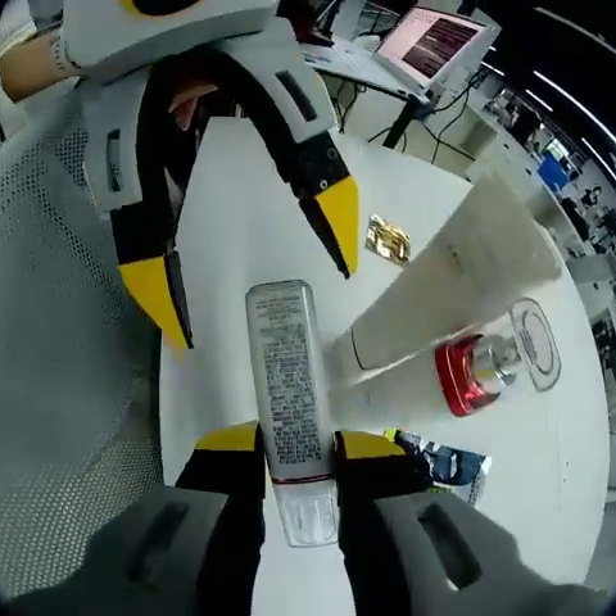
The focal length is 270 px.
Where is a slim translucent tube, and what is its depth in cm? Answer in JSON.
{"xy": [288, 384], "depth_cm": 10.1}
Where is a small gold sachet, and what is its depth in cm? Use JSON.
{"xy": [385, 239], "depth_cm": 32.3}
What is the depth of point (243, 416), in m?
0.19
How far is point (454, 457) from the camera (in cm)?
21.5
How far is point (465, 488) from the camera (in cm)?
20.0
